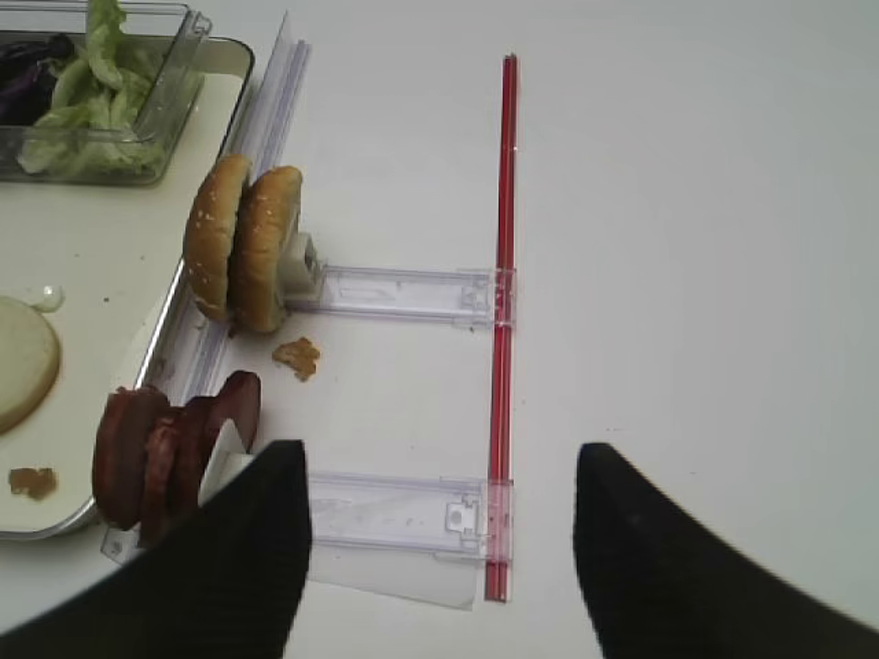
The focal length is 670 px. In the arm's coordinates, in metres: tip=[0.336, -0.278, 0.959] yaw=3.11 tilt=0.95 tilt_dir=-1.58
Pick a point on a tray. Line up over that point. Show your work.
Tray: pixel (102, 243)
Going straight down, the gripper lands at: (456, 643)
Gap right in the picture ~ -0.216 m
Gap up in the picture ~ 0.224 m
Picture right, in the arm's axes = (cos(yaw), sin(yaw)) = (cos(3.11), sin(3.11)) = (-1.000, 0.032)
Picture up, in the arm's axes = (-sin(yaw), cos(yaw)) = (-0.032, -1.000)
Move = gap right * picture right + gap up * picture up = -0.216 * (-1.000, 0.032) + 0.224 * (-0.032, -1.000) = (0.209, -0.231) m
New position = tip + move = (0.336, -0.278) + (0.209, -0.231) = (0.545, -0.509) m
Distance to move = sqrt(0.209**2 + (-0.231)**2) = 0.312 m
Lined up to begin with (within 0.02 m)? 0.312 >= 0.02, so no
